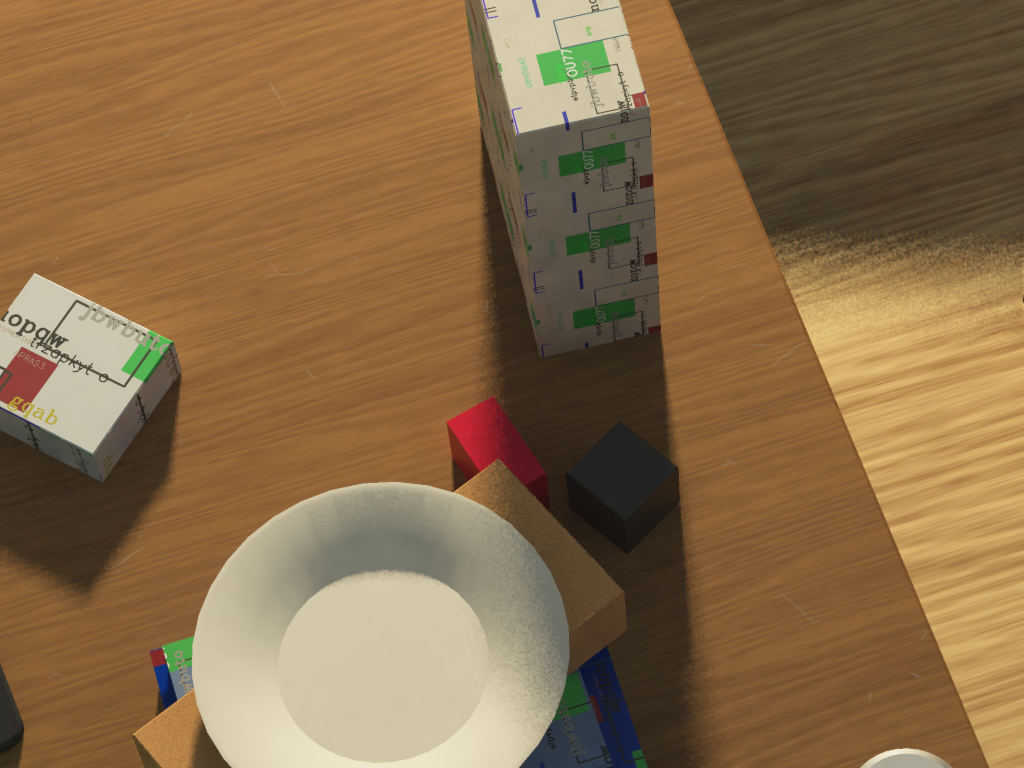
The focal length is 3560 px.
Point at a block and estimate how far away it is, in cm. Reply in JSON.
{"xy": [623, 487], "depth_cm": 170.8}
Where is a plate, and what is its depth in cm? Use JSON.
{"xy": [381, 637], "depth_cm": 162.0}
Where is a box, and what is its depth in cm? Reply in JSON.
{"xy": [570, 165], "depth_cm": 163.9}
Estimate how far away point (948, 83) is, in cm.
274.5
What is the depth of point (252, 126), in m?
1.87
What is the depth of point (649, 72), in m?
1.87
